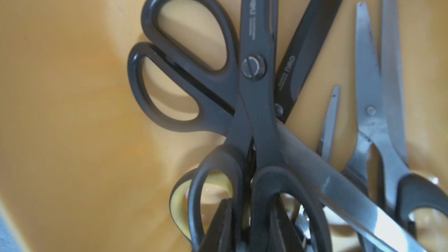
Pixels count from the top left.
Find: distance between gripper tips and the scissors at (408,192).
That's about 7.0 centimetres.
